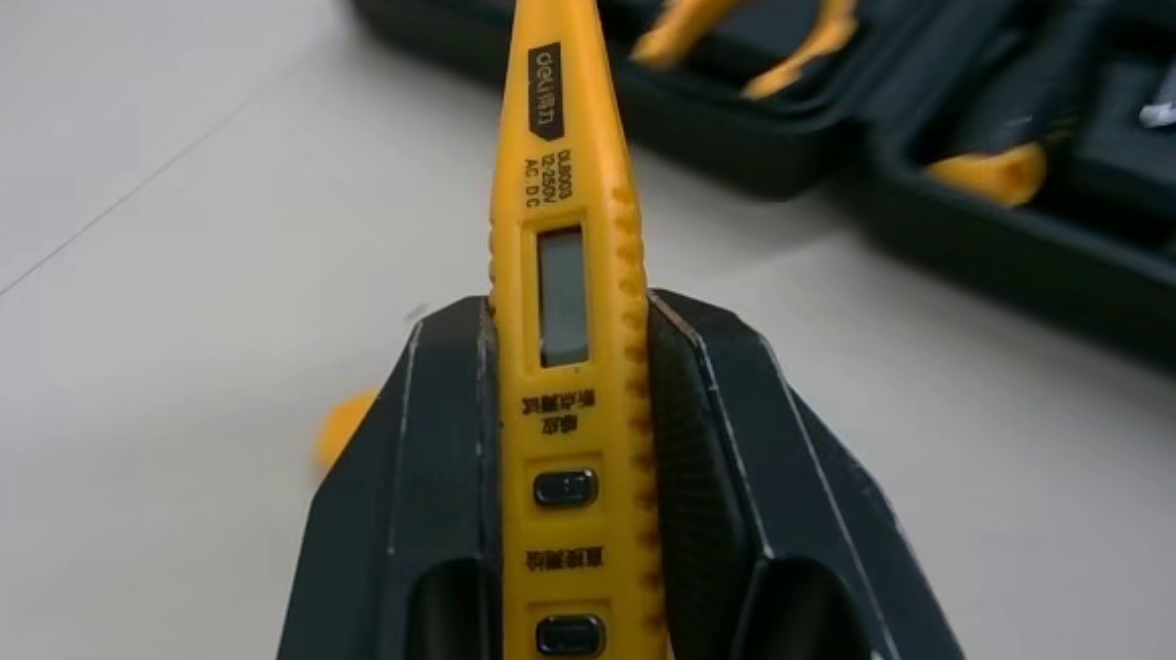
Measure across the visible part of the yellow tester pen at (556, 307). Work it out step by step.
Real size ~ 1.6 cm
Opposite edges: (493, 310), (648, 304)
Size in pixels = sqrt((648 - 493)**2 + (310 - 304)**2) = 155 px
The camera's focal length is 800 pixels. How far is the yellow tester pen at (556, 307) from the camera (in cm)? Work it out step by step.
Distance from the camera = focal length * real size / size in pixels = 800 * 1.6 / 155 = 8.3 cm
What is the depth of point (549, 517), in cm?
7.5
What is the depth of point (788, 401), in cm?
6.6
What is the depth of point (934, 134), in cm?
20.6
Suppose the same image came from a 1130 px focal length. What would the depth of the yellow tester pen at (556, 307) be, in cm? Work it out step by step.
Distance from the camera = focal length * real size / size in pixels = 1130 * 1.6 / 155 = 11.7 cm
